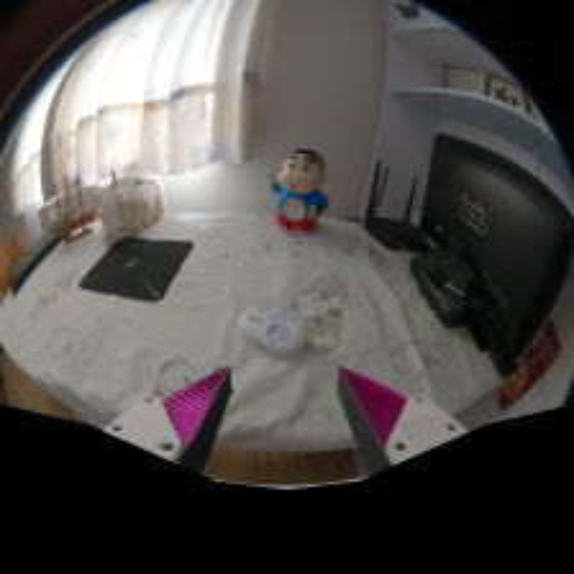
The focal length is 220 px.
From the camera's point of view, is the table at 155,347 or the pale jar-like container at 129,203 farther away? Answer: My answer is the pale jar-like container.
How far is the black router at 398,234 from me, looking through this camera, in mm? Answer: The camera is 610 millimetres from the black router at 398,234.
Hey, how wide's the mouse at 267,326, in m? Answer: 0.058 metres wide.
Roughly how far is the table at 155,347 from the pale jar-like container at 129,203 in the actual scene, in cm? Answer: Roughly 41.8 centimetres in a straight line.
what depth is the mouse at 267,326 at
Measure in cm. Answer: About 31.9 centimetres from the camera.
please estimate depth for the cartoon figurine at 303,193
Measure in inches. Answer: The cartoon figurine at 303,193 sits about 20.1 inches away.
